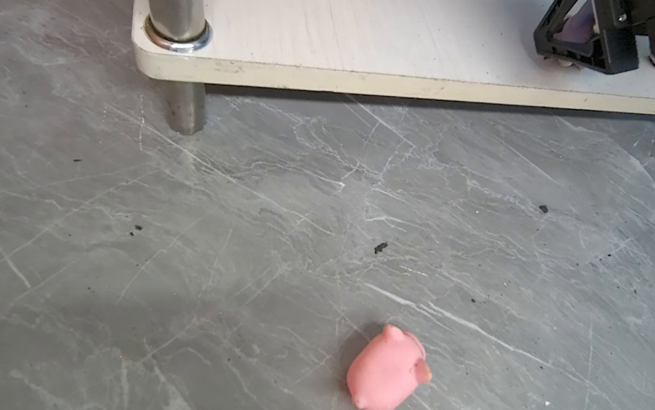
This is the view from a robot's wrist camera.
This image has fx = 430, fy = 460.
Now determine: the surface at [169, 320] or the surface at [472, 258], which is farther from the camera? The surface at [472, 258]
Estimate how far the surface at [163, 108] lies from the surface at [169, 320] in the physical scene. Around 5.1 inches
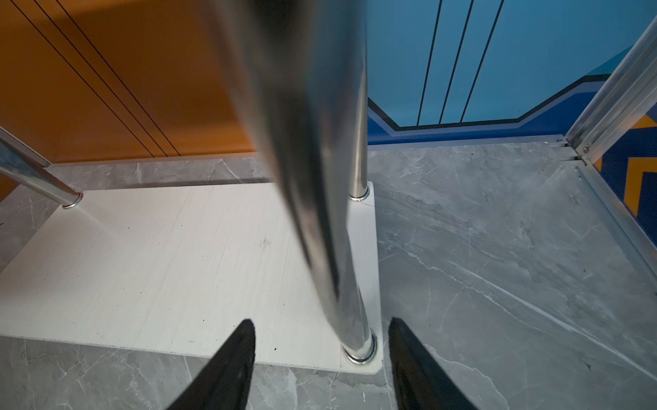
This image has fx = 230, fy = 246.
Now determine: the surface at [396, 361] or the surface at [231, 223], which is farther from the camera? The surface at [231, 223]
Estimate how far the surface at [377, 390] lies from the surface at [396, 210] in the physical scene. Around 8.1 inches
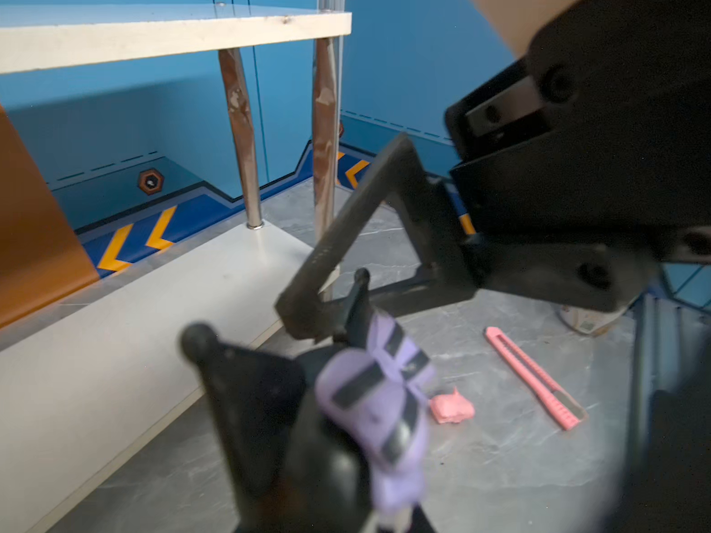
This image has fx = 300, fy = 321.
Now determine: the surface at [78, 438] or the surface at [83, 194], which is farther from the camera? The surface at [83, 194]
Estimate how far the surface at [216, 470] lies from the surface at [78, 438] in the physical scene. Around 5.0 inches
